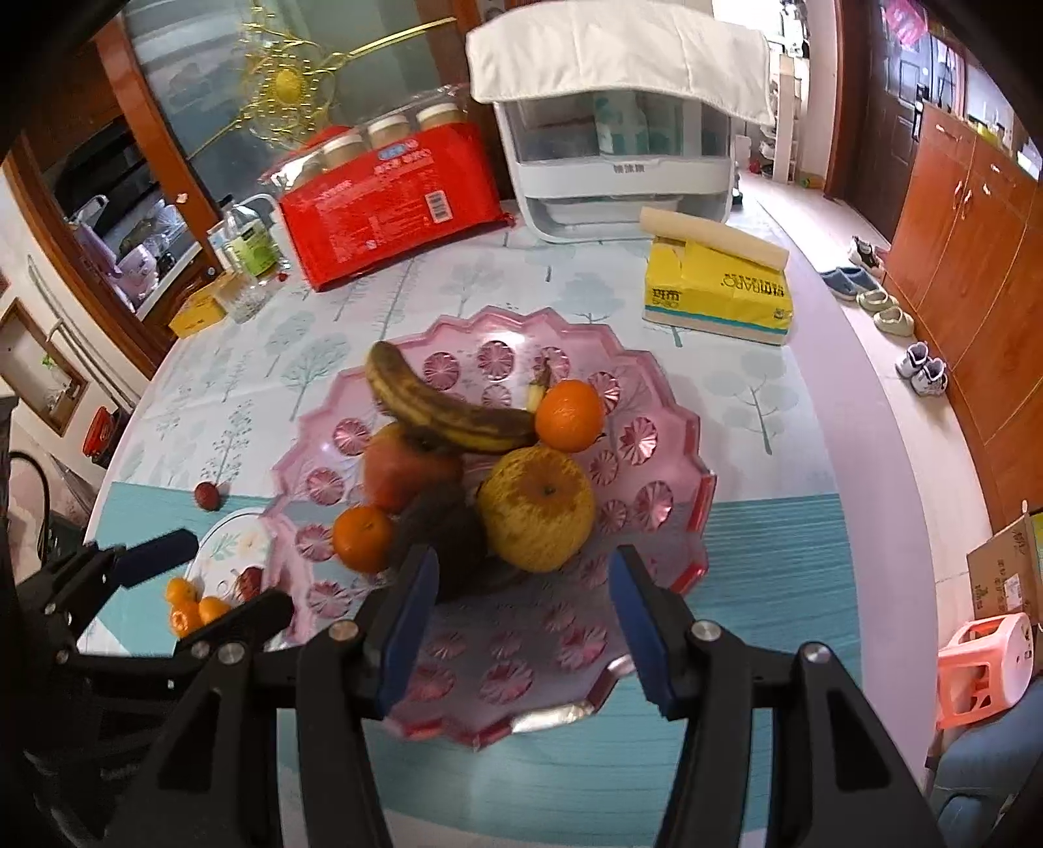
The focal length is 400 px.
Query: Compared with the pink scalloped tray @ (534, 651), is the speckled yellow citrus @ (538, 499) down or up in the picture?
Result: Up
Query: Considering the gripper fingers open to 3.5 inches, is the speckled yellow citrus narrow enough to fit between them? Answer yes or no.
Result: Yes
